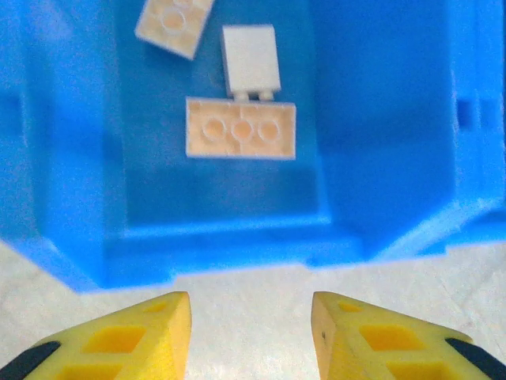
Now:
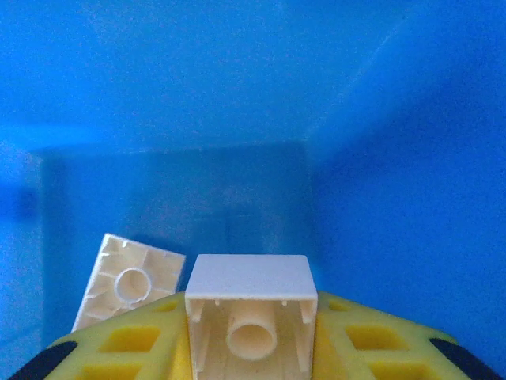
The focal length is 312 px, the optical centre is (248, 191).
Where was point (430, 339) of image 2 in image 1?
on the gripper
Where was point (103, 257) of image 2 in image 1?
out of view
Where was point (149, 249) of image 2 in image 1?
out of view
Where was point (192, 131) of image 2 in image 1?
out of view
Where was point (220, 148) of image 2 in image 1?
out of view
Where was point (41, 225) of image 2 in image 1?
out of view
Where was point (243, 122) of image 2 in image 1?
out of view
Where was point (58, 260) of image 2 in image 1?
out of view
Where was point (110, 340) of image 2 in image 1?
on the gripper
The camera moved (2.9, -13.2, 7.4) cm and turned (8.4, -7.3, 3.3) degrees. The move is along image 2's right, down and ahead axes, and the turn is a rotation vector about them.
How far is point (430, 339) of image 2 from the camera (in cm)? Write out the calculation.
In image 1: it moves with the camera, so can't triangulate
Depth by eye ≈ 6.2 cm
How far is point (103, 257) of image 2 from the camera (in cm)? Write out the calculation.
In image 1: out of view, so can't triangulate
Depth by eye ≈ 11.7 cm
